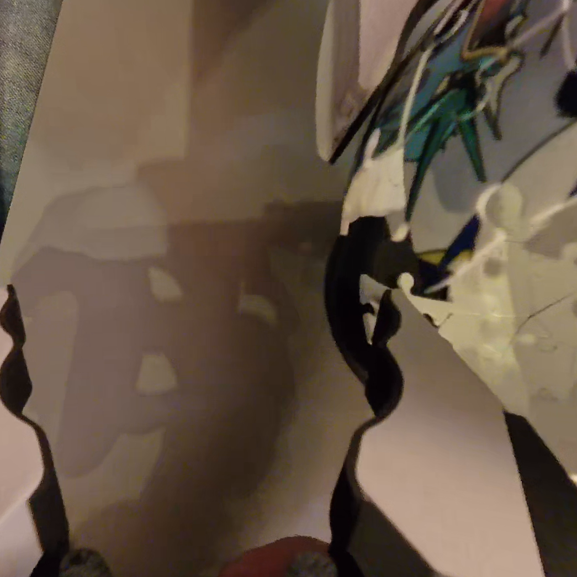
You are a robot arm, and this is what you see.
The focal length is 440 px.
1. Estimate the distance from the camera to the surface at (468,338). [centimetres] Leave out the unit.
8.8
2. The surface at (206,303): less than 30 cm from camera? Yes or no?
Yes.
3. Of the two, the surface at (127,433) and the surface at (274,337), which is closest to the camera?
surface at (127,433)
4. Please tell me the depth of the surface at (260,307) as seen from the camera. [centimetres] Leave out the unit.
16.0
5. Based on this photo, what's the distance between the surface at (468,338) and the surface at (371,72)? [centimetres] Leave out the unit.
5.9
